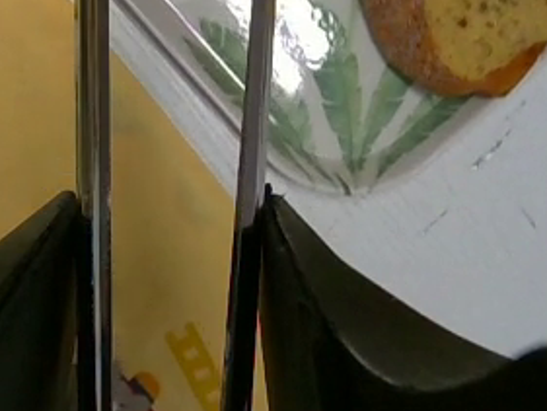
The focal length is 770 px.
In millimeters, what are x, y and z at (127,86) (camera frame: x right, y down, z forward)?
(-56, -45, 285)

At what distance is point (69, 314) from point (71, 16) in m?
0.179

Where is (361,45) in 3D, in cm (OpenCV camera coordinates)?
(3.3, -6.1, 29.1)

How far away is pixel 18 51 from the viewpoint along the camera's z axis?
0.906ft

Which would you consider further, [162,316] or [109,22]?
[162,316]

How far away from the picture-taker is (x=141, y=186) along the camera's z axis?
0.293 m

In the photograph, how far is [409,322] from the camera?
0.089 metres

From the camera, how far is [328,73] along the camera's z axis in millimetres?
292

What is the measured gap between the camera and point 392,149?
0.980 feet

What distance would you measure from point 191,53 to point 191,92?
0.051 feet

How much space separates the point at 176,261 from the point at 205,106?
2.44 inches

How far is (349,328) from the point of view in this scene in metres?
0.086

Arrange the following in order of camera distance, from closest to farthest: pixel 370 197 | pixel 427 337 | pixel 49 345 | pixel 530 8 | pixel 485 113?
pixel 427 337 < pixel 49 345 < pixel 530 8 < pixel 485 113 < pixel 370 197

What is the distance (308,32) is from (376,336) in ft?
0.718

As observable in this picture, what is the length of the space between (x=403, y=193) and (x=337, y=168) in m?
0.032

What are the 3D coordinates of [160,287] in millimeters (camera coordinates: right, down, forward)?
(-45, 32, 301)

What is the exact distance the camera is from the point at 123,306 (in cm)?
30.1

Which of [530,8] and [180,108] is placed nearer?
[530,8]

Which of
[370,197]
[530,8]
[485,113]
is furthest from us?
[370,197]

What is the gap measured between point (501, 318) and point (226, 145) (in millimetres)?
134

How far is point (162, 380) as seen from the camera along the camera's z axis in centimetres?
30.9

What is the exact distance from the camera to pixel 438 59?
0.266 m
